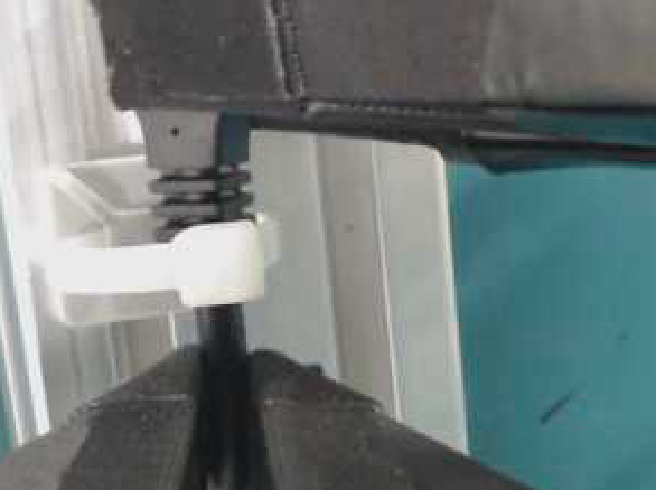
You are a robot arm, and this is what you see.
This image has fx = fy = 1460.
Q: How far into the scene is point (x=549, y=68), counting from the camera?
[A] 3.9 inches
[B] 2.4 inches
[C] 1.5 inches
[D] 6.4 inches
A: A
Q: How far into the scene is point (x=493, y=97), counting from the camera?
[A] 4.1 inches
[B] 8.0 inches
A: A
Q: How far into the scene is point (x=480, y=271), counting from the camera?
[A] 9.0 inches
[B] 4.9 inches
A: A
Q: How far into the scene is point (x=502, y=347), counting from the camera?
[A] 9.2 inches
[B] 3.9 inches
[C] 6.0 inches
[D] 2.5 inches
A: A
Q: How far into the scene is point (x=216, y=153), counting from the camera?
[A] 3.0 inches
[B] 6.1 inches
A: B
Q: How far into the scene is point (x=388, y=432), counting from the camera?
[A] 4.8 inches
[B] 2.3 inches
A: A
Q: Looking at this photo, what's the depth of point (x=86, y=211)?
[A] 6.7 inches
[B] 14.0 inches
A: A
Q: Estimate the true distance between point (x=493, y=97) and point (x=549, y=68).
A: 0.2 inches
